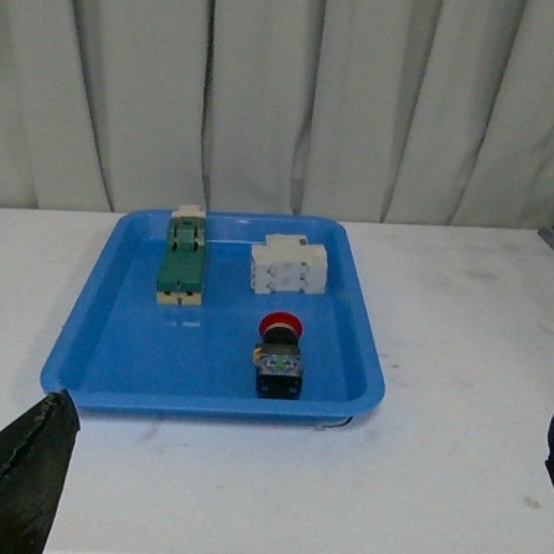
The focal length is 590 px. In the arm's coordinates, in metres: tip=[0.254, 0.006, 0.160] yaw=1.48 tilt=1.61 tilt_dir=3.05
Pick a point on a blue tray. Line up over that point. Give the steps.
Blue tray: at (120, 340)
Where the gripper would land: below the picture
Gap right in the picture: about -0.116 m
Gap up in the picture: about 0.363 m
Picture right, in the arm's axes = (cos(yaw), sin(yaw)) = (cos(1.48), sin(1.48)) = (0.091, 0.996)
Picture up, in the arm's axes = (-sin(yaw), cos(yaw)) = (-0.996, 0.091)
Move = gap right * picture right + gap up * picture up = -0.116 * (0.091, 0.996) + 0.363 * (-0.996, 0.091) = (-0.372, -0.083) m
Target = tip + move = (0.254, 0.006) + (-0.372, -0.083) = (-0.118, -0.077) m
Distance to move = sqrt((-0.372)^2 + (-0.083)^2) = 0.381 m
Lined up before moving (within 0.02 m)? 0.381 >= 0.02, so no
